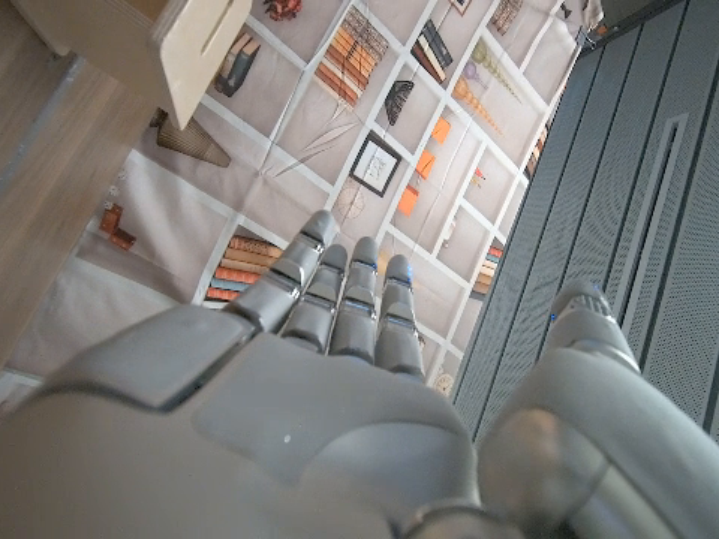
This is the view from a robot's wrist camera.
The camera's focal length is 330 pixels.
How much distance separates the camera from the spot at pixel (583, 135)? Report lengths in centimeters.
Maybe 182.4 cm.
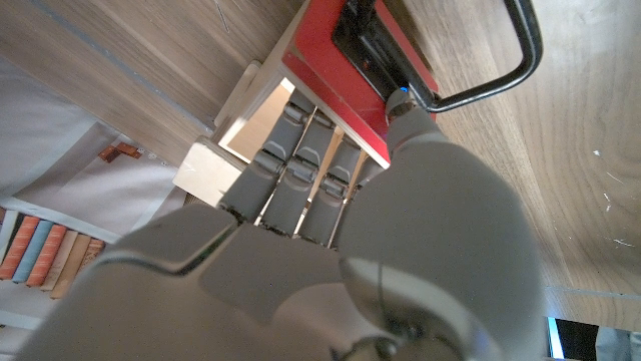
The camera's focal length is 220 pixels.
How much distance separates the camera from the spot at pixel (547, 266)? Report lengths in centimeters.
Maybe 37.6 cm.
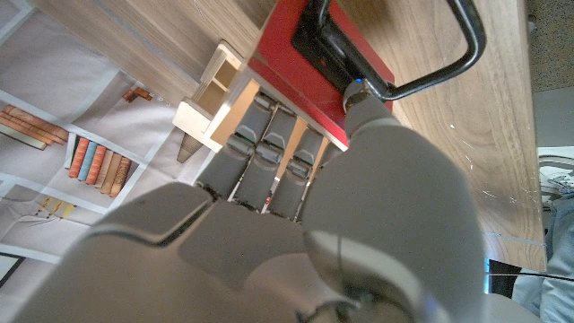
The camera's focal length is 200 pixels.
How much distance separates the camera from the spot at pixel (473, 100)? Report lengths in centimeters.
Maybe 21.4 cm.
